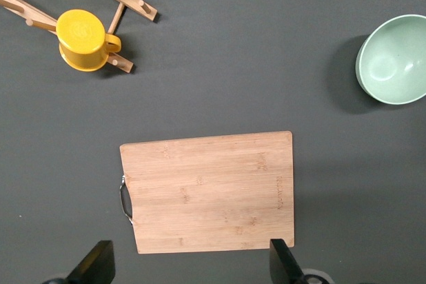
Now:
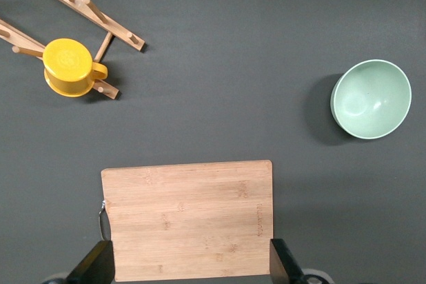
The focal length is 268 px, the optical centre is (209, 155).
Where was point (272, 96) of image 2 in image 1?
[292, 62]
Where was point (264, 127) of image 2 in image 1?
[283, 96]
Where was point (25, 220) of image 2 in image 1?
[51, 196]
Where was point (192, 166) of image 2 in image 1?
[210, 139]
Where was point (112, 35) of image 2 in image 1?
[124, 6]
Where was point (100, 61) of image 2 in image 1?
[113, 33]
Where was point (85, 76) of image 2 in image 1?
[99, 48]
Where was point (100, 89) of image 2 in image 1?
[114, 62]
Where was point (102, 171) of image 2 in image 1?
[120, 147]
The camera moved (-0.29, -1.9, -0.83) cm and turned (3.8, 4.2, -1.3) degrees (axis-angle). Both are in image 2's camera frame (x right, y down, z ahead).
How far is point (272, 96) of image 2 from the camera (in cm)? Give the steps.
Match in image 1: (292, 62)
Lens distortion: small
Corrected for the turn = (292, 62) rotated by (-3.8, -4.2, 1.3) degrees = (271, 85)
Shift in y = 85 - 96 = -11 px
Pixels from centre = 85 - 155 = -70 px
Depth = (focal length * move down - pixels from centre * move ahead) / shift = (268 * (-1.9) - (-70) * (-0.83)) / (-11) = (-509.2 - 58.1) / (-11) = -567.3 / (-11) = 51.6 cm
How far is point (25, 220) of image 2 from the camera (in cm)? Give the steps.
Match in image 1: (51, 196)
Lens distortion: small
Corrected for the turn = (51, 196) rotated by (-3.8, -4.2, 1.3) degrees = (20, 213)
Shift in y = 213 - 220 = -7 px, too small to triangulate
Depth by eye: about 54.1 cm
